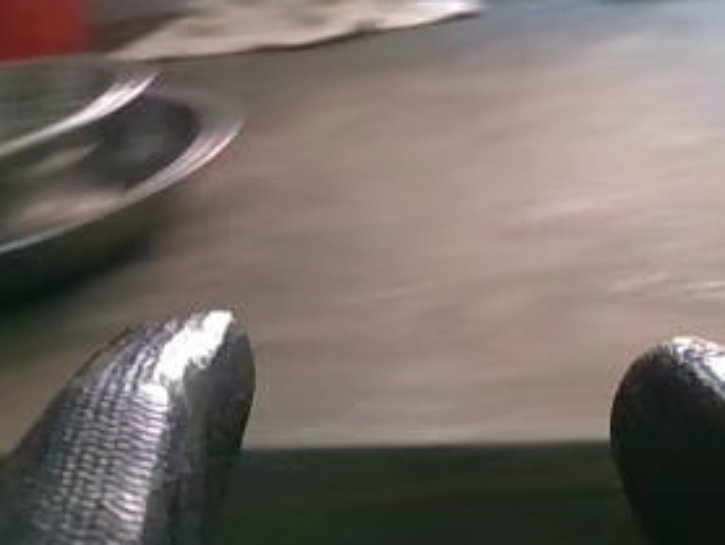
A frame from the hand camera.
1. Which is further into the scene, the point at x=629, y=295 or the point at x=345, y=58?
the point at x=345, y=58
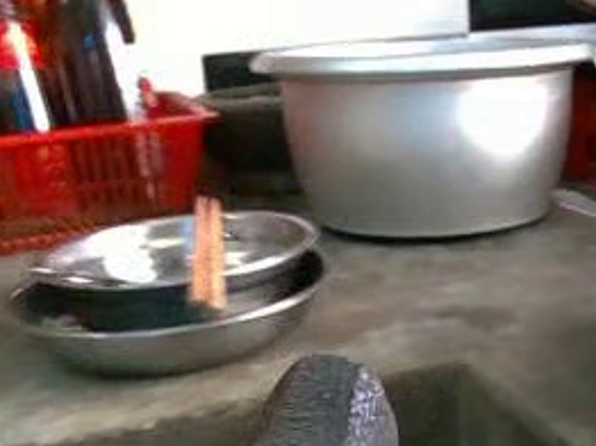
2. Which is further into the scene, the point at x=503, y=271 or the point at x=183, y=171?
the point at x=183, y=171
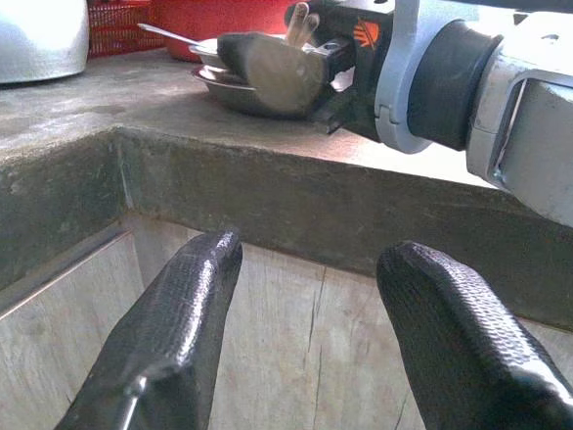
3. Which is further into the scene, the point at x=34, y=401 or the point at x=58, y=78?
the point at x=58, y=78
